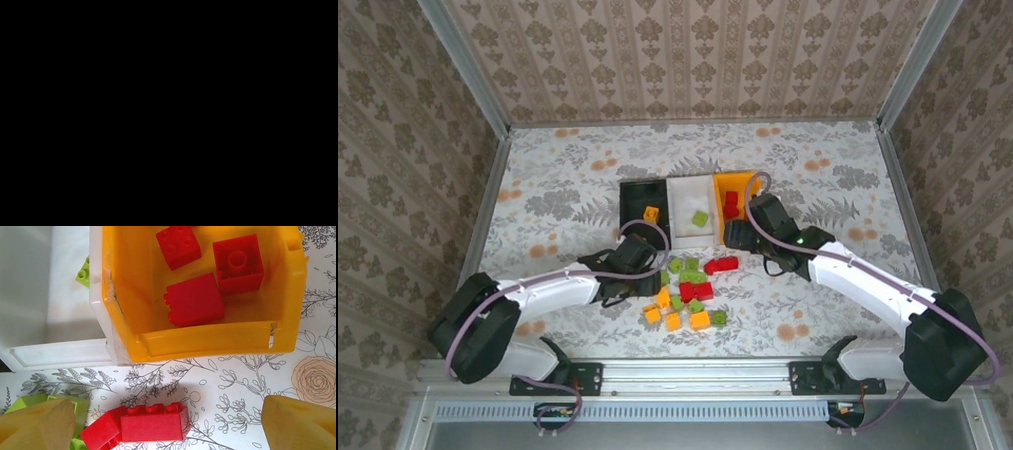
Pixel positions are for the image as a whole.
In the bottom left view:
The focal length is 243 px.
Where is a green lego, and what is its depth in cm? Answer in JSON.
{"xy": [83, 272], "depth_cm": 23.4}
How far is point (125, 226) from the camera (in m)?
0.185
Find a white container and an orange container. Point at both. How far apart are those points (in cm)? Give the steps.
White container: pixel (33, 347), depth ≈ 20.6 cm
Orange container: pixel (213, 341), depth ≈ 17.2 cm
Difference in the image plane ≈ 14.7 cm
Depth difference = 20.6 - 17.2 = 3.4 cm
Distance = sqrt(difference in the image plane^2 + depth difference^2) = sqrt(14.7^2 + 3.4^2) = 15.1 cm
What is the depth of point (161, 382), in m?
0.216
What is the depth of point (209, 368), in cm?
20.7
